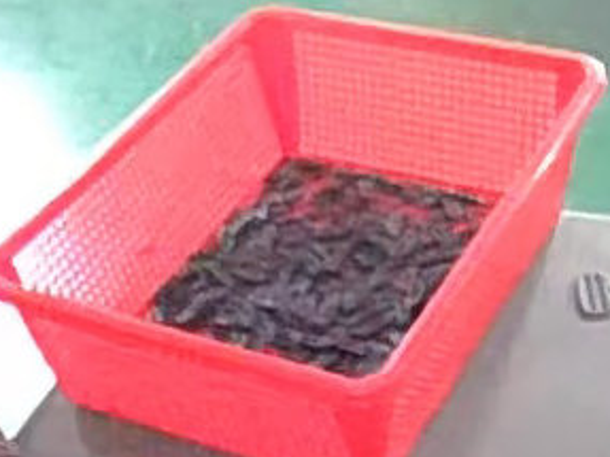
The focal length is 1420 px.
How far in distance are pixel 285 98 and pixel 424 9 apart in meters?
1.64

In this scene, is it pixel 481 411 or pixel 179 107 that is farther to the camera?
pixel 179 107

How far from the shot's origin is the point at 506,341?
972mm

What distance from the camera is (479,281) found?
0.90 metres

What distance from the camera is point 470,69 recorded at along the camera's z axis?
3.491 feet

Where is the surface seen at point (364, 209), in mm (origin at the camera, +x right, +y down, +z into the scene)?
(47, -15, 1108)

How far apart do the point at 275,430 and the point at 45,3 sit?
205.3cm

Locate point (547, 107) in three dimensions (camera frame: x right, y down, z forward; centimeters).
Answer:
(17.8, -8.9, 103.6)

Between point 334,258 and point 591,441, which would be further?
point 334,258

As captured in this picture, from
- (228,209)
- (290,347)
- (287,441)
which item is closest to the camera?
(287,441)

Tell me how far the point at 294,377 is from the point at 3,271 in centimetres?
21.0

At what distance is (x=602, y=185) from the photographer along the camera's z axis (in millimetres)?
2391

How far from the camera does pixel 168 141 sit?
105.7cm

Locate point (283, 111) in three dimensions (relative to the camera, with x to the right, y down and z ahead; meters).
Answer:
(-0.017, -0.095, 1.147)

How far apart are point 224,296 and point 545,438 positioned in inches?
10.44

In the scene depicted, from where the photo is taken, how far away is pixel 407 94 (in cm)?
110.4

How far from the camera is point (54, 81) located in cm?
257.9

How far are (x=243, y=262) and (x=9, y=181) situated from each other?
1.23 meters

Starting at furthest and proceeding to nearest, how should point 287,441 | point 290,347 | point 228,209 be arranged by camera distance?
point 228,209, point 290,347, point 287,441

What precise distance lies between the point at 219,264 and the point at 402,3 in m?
1.76

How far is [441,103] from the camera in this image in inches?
42.91

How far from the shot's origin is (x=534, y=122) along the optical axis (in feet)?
3.44

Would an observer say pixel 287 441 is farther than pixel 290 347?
No
